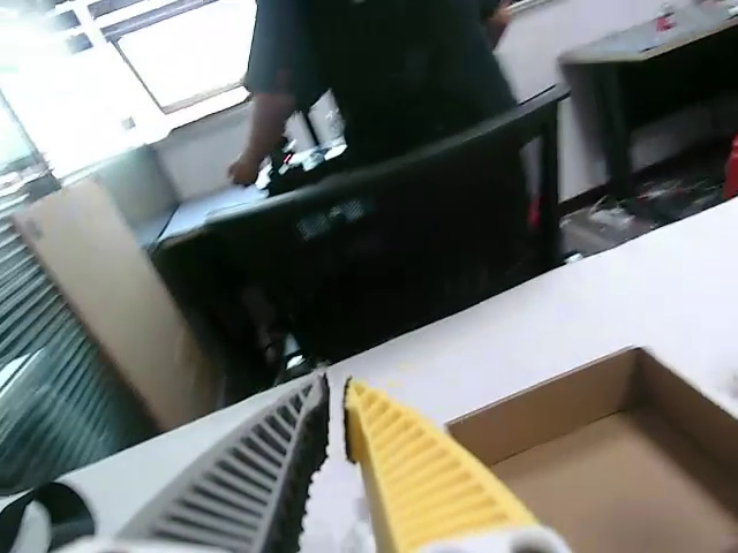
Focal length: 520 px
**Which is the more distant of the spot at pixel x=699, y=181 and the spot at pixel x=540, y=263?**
spot at pixel x=699, y=181

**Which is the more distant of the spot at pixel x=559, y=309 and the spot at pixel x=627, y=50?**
spot at pixel x=627, y=50

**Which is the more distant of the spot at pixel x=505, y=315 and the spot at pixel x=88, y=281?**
spot at pixel x=88, y=281

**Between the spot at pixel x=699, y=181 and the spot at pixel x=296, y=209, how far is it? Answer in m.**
2.317

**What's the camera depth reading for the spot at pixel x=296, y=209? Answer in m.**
0.653

